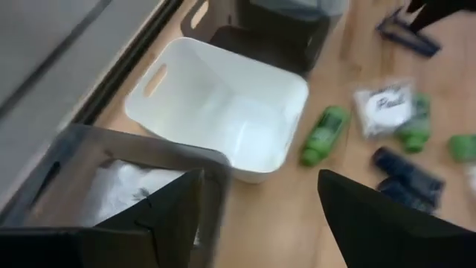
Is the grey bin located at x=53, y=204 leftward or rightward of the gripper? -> left
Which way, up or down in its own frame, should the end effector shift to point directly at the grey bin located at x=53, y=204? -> down
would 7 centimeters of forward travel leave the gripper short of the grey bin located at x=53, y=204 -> yep
